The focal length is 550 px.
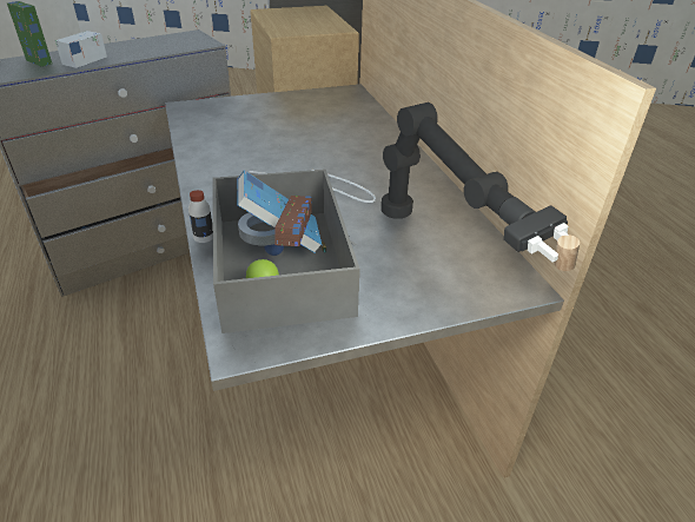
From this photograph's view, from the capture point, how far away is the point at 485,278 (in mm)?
1163

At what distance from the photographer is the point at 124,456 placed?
1538 mm

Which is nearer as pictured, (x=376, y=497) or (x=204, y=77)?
(x=376, y=497)

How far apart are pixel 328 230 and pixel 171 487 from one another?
82.7 centimetres

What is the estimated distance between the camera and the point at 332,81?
79.72 inches

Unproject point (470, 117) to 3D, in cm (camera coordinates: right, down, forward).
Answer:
(30.3, -35.3, 134.4)

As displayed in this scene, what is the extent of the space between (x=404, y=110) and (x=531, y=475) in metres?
1.063

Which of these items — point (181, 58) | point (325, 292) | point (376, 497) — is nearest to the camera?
point (325, 292)

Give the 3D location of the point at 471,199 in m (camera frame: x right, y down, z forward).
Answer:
(0.250, -0.123, 1.095)

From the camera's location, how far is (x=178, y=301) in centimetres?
205.7

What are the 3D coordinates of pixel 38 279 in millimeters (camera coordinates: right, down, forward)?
(-1208, 74, 2138)

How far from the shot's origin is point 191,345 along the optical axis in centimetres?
187.8

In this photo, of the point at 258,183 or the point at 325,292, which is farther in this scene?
the point at 258,183

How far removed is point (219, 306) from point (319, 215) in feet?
1.448

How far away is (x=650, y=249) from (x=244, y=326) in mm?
2052

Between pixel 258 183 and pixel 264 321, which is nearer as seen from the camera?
pixel 264 321

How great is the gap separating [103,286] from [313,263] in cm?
127.4

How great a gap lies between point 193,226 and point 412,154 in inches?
20.56

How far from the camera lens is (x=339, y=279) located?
995 millimetres

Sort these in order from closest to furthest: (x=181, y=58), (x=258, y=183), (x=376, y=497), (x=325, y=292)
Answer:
1. (x=325, y=292)
2. (x=258, y=183)
3. (x=376, y=497)
4. (x=181, y=58)

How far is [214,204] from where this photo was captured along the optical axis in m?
1.150

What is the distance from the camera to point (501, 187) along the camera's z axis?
1.063m

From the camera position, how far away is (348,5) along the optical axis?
7.428 feet
